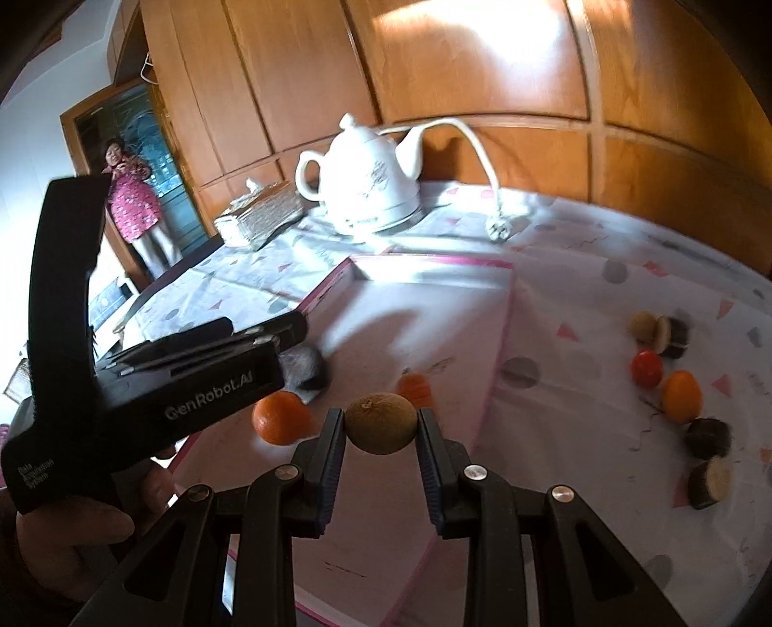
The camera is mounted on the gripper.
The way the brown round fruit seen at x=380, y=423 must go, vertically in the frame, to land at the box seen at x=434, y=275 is up.
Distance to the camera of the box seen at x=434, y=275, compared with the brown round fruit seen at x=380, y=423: farther.
